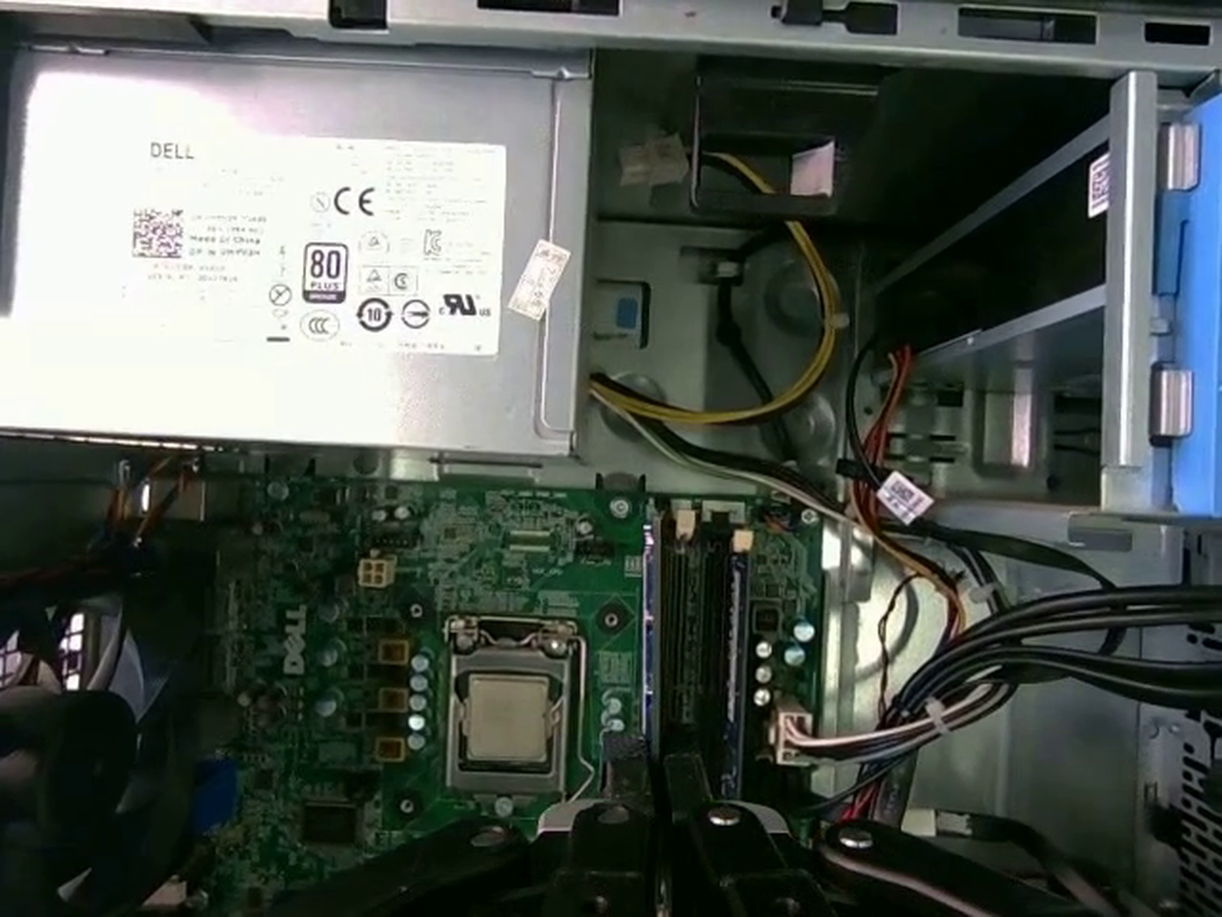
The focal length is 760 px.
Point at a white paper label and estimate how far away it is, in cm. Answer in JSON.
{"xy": [316, 251], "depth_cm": 15.0}
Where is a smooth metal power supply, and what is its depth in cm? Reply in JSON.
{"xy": [115, 383], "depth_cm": 15.0}
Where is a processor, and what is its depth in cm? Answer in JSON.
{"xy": [512, 723], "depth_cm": 28.6}
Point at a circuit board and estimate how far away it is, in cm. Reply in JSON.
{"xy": [346, 595], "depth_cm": 28.5}
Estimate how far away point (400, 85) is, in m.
0.150
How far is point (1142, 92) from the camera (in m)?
0.144
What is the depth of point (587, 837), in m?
0.101
